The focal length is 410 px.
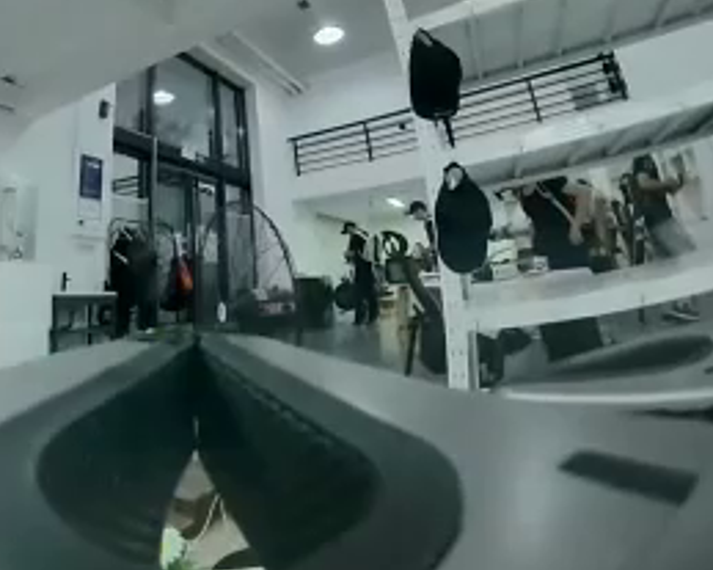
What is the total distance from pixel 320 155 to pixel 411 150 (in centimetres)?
163.5

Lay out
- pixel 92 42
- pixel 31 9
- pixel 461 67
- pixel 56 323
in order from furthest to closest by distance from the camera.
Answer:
pixel 56 323 → pixel 92 42 → pixel 31 9 → pixel 461 67

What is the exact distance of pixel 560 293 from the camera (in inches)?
46.89

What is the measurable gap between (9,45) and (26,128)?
0.952 m

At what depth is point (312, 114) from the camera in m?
7.228

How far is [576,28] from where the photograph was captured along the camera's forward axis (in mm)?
1347

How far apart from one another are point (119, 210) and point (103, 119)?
3.466 feet

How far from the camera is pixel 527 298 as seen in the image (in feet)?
4.012

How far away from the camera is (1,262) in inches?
84.41

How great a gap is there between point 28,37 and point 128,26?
2.511ft

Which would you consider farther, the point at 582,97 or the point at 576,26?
the point at 582,97

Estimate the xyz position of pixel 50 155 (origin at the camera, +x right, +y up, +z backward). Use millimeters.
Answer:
(-2678, 1026, -2901)

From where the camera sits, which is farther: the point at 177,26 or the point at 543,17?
the point at 177,26

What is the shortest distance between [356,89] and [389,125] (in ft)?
2.893

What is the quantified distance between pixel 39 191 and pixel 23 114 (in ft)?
2.362

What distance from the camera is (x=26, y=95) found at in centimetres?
243.7

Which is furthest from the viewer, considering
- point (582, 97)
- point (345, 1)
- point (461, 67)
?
point (582, 97)

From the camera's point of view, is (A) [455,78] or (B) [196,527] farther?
(B) [196,527]

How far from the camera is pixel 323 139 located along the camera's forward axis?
7342mm

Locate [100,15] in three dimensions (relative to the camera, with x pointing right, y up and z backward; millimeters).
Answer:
(-1519, 1639, -1852)

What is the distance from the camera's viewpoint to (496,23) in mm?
1207

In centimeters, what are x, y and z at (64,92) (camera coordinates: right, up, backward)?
(-213.0, 135.9, -233.1)

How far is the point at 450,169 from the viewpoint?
1110 millimetres
